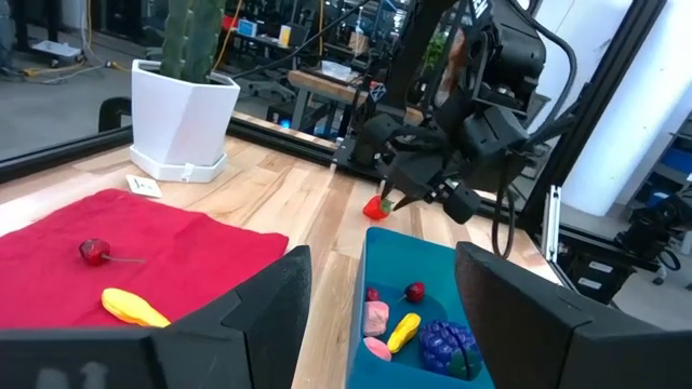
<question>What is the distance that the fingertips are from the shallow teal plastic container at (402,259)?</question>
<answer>0.307 m.</answer>
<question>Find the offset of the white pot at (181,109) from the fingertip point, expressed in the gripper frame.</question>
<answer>Left 0.227 m, then up 0.009 m, then forward 0.360 m.</answer>
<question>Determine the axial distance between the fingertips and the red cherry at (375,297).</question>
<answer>0.209 m.</answer>
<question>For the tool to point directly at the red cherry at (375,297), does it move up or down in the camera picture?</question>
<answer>Down.</answer>
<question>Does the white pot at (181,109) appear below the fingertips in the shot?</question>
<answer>No.</answer>
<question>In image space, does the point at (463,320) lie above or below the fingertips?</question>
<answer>Below.</answer>
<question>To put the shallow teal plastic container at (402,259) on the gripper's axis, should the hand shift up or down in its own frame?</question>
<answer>Down.</answer>
